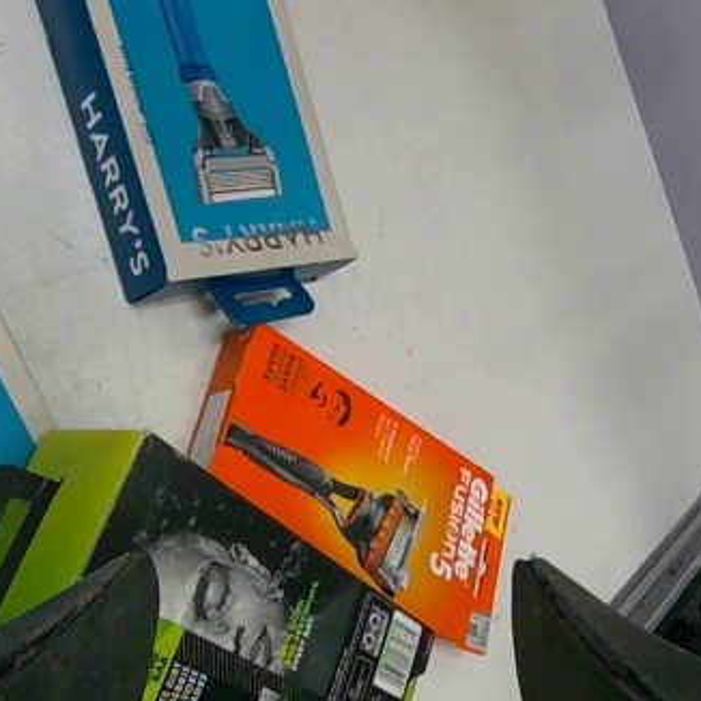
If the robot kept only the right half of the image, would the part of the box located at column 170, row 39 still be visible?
no

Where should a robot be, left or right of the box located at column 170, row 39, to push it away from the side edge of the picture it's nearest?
left

